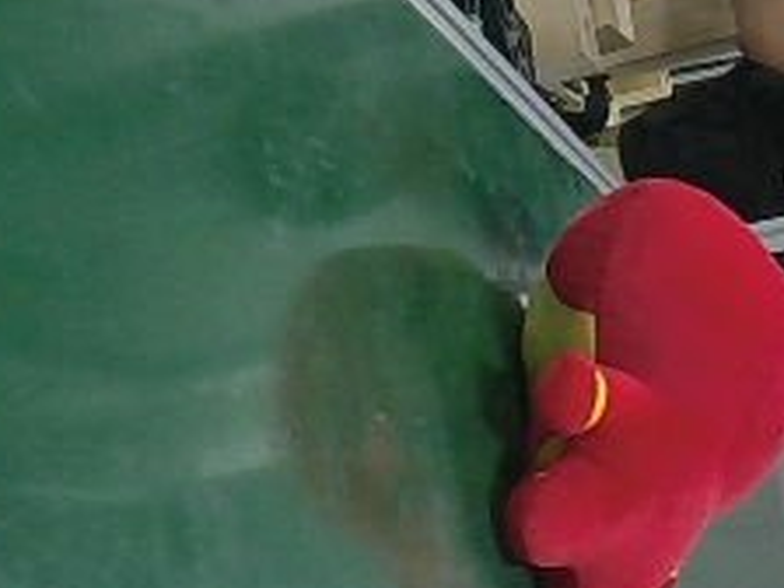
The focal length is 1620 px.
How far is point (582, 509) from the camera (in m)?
0.59
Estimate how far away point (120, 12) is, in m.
0.36
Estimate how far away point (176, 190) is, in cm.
37.0
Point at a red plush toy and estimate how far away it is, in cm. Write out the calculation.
Position in the image: (663, 344)
Endpoints: (526, 322), (736, 501)
Size in pixels = √((736 − 526)² + (501 − 322)²) = 276 px
Physical size ≈ 11.2 cm
Depth = focal length × physical size ÷ size in pixels = 1620 × 11.2 ÷ 276 = 65.7 cm
